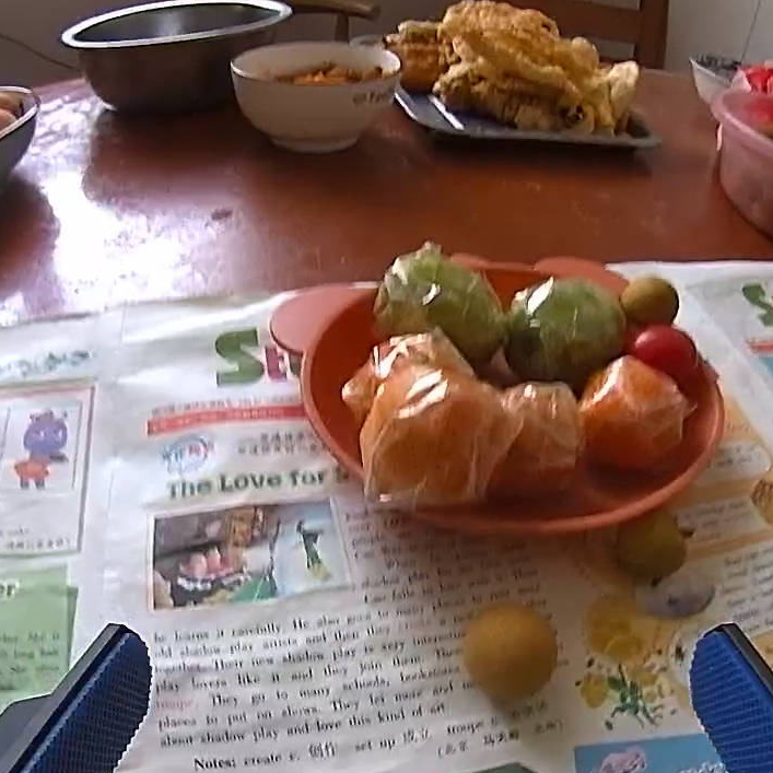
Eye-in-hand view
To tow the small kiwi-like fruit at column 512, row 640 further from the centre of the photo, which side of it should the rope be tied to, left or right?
right
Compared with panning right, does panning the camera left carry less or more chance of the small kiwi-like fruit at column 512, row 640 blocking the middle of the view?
less
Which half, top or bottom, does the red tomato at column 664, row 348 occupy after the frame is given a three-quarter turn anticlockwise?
bottom
